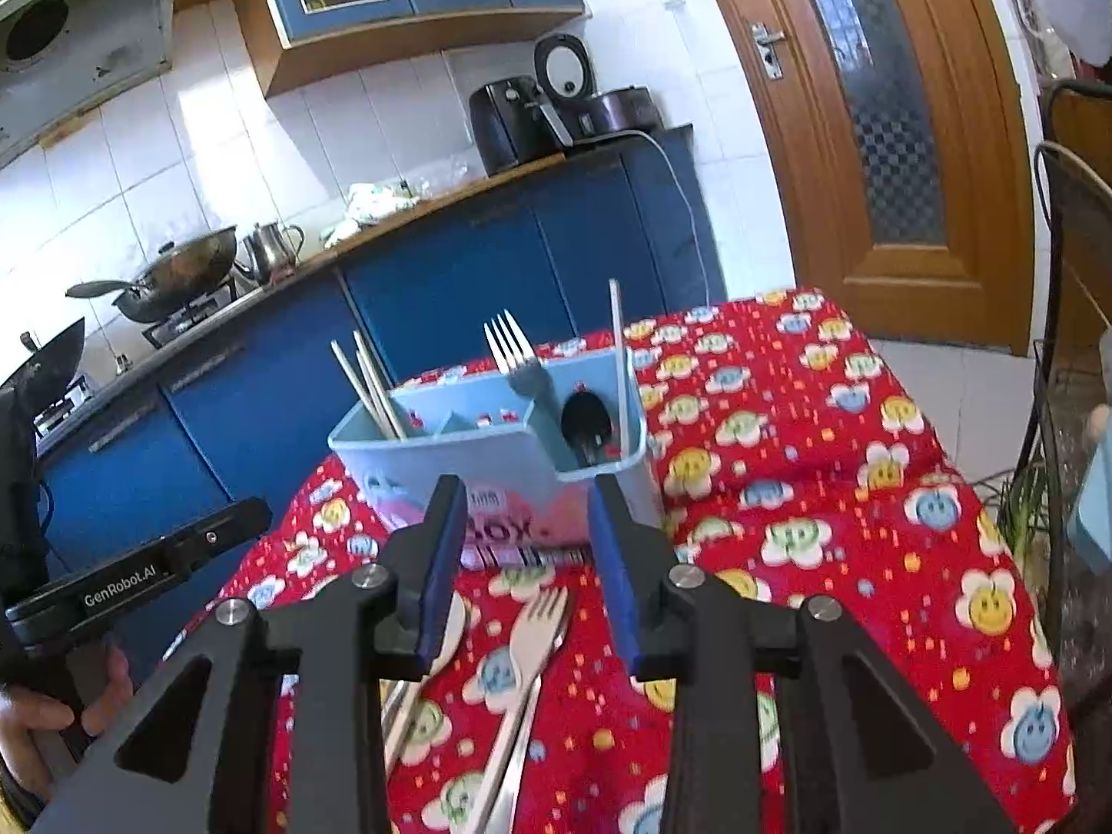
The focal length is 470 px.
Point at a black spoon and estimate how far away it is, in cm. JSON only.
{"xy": [584, 416], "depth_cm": 27.5}
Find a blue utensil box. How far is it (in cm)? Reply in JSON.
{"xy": [482, 433], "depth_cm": 23.4}
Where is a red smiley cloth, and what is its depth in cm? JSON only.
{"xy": [801, 474], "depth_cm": 26.2}
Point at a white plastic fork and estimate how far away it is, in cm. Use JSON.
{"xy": [537, 627], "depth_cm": 21.5}
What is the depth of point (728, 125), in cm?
126.8
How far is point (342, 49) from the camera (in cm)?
96.7
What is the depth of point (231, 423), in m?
0.684
